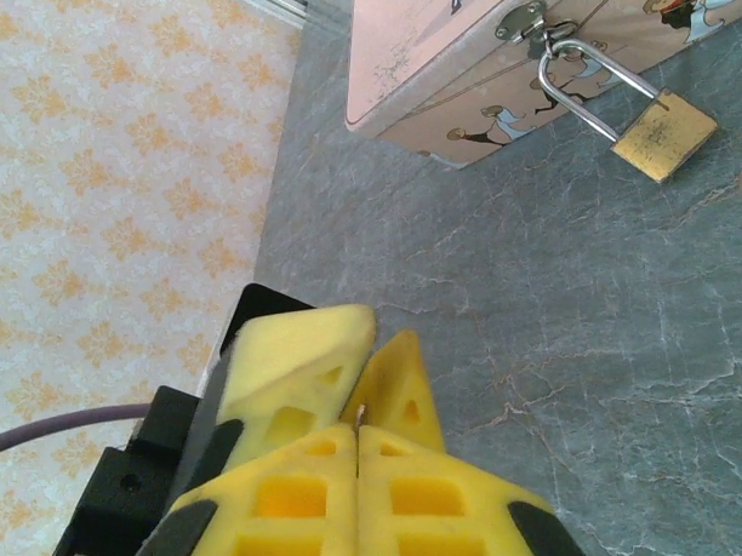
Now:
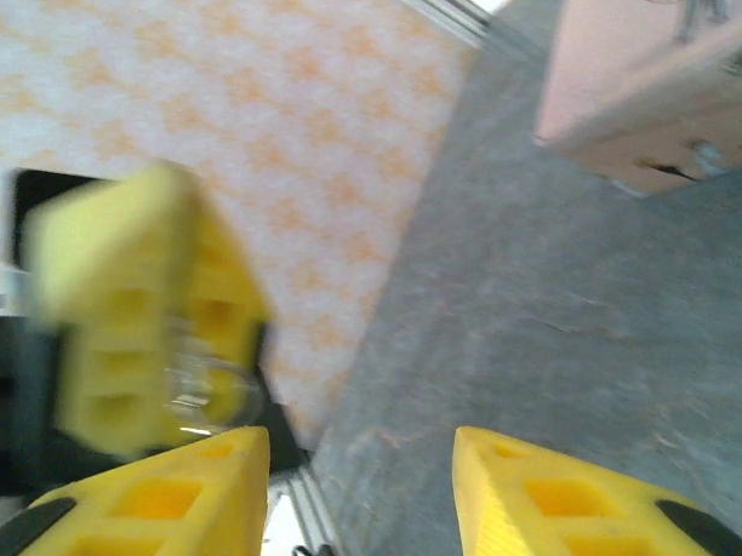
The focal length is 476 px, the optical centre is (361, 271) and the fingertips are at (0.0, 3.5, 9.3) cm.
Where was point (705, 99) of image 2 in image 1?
[486, 66]
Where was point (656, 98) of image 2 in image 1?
[443, 69]
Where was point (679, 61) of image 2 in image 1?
[454, 28]
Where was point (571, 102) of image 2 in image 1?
[371, 82]
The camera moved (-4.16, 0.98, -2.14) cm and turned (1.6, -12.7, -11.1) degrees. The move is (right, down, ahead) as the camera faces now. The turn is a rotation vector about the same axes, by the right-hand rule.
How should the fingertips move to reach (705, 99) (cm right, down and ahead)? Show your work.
Same point in image 1: (486, 66)
Lens distortion: small
Corrected for the turn = (486, 66) rotated by (-1.6, 12.7, 11.1) degrees = (646, 103)
Disparity in x = 646 - 705 = -59 px
Pixels from centre = 646 - 361 = 285 px
Depth = (focal length · move right - pixels from centre · move ahead) / disparity = (476 · (-4.16) - 285 · (-2.14)) / (-59) = (-1980.16 - (-609.9)) / (-59) = -1370.26 / (-59) = 23.2 cm
Right of the camera ≈ 17.0 cm
Down from the camera ≈ -8.5 cm
Offset = (right, down, depth) - fingertips = (17.0, -8.5, 23.2) - (0.0, 3.5, 9.3) = (17.0, -12.0, 13.9) cm
Between the fingers? no
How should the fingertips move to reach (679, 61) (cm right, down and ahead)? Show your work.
Same point in image 1: (454, 28)
Lens distortion: small
Corrected for the turn = (454, 28) rotated by (-1.6, 12.7, 11.1) degrees = (616, 60)
Disparity in x = 616 - 679 = -63 px
Pixels from centre = 616 - 361 = 255 px
Depth = (focal length · move right - pixels from centre · move ahead) / disparity = (476 · (-4.16) - 255 · (-2.14)) / (-63) = (-1980.16 - (-545.7)) / (-63) = -1434.46 / (-63) = 22.8 cm
Right of the camera ≈ 15.5 cm
Down from the camera ≈ -10.2 cm
Offset = (right, down, depth) - fingertips = (15.5, -10.2, 22.8) - (0.0, 3.5, 9.3) = (15.5, -13.7, 13.5) cm
Between the fingers? no
